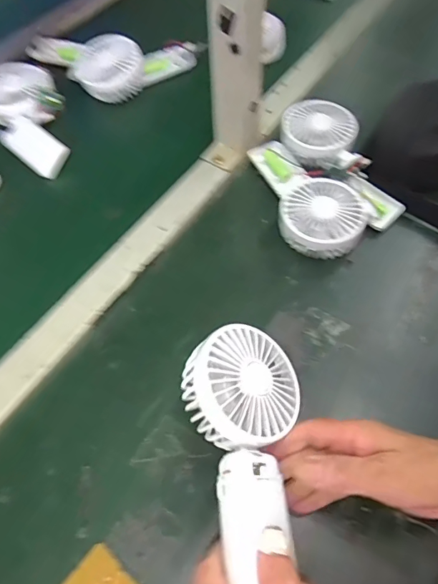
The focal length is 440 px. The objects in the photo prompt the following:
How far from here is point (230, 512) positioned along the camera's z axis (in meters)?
0.280

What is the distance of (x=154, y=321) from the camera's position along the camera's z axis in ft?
1.472

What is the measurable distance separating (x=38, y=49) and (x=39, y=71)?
0.107 m

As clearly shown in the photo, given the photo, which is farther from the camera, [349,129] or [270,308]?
[349,129]

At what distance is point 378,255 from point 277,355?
0.652 feet

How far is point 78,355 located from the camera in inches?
17.05

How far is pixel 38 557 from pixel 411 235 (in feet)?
1.515

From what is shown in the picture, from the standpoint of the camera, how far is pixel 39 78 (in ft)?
1.903

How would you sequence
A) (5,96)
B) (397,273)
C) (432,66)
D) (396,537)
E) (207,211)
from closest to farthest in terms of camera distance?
1. (396,537)
2. (397,273)
3. (207,211)
4. (5,96)
5. (432,66)

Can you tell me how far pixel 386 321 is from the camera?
0.434m

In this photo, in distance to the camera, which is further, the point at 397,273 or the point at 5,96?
the point at 5,96

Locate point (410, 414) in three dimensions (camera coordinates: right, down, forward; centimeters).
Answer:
(17.4, 11.0, 39.5)

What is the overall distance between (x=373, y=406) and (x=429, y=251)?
0.190m

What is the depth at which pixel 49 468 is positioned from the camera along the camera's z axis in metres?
0.387

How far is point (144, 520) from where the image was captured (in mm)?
364

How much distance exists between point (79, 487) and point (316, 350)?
236 millimetres

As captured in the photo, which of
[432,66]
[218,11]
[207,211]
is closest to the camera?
[218,11]

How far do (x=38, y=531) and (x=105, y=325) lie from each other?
0.576 ft

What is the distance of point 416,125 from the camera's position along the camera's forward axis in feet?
1.531

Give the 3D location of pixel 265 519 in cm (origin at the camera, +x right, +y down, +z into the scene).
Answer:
(2.9, 13.7, 27.5)

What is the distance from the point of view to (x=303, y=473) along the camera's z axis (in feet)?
0.994

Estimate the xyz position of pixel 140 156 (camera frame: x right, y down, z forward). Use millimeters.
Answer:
(-125, -221, 716)

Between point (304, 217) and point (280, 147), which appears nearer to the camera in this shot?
point (304, 217)
